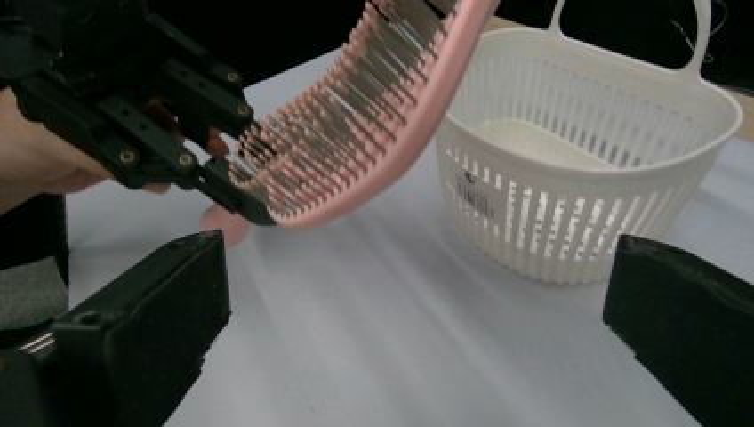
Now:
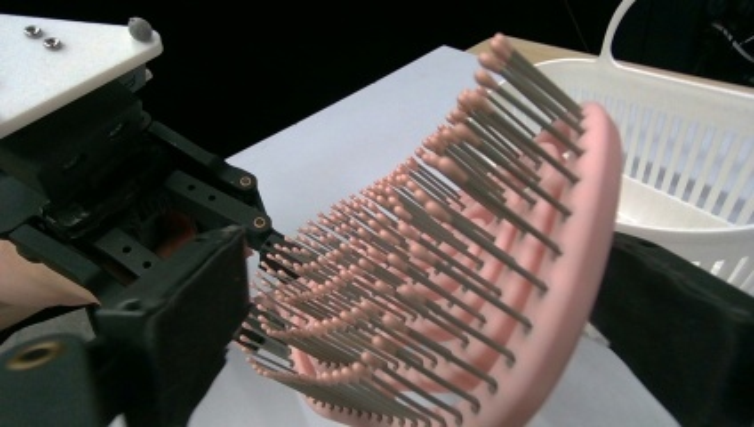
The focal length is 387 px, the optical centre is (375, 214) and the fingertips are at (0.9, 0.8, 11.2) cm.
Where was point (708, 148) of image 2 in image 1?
[620, 111]
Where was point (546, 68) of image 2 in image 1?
[500, 36]
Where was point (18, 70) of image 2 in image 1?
out of view
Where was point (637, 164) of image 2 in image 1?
[557, 121]
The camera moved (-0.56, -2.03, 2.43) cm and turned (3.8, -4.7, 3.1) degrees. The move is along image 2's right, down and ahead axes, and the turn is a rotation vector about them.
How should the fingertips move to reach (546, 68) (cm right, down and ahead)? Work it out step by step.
Match in image 1: (500, 36)
Lens distortion: small
With the camera's turn undone = (500, 36) rotated by (-3.8, 4.7, -3.1) degrees = (523, 54)
Disparity in x = 523 - 546 = -23 px
Pixels from centre = 523 - 375 = 148 px
Depth = (focal length · move right - pixels from centre · move ahead) / disparity = (387 · (-0.56) - 148 · 2.43) / (-23) = (-216.72 - 359.64) / (-23) = -576.36 / (-23) = 25.1 cm
Right of the camera ≈ 11.2 cm
Down from the camera ≈ -9.6 cm
Offset = (right, down, depth) - fingertips = (11.2, -9.6, 25.1) - (0.9, 0.8, 11.2) = (10.3, -10.4, 13.9) cm
Between the fingers? no
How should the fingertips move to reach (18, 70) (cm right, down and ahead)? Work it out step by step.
Match in image 1: out of view, so can't triangulate
Depth by eye ≈ 11.0 cm
Right of the camera = (x - centre x) · depth / focal length = (18 - 375) · 11.0 / 387 = -10.1 cm
Down from the camera = (y - centre y) · depth / focal length = (70 - 214) · 11.0 / 387 = -4.1 cm
Offset = (right, down, depth) - fingertips = (-10.1, -4.1, 11.0) - (0.9, 0.8, 11.2) = (-11.0, -4.9, -0.2) cm
Between the fingers? no
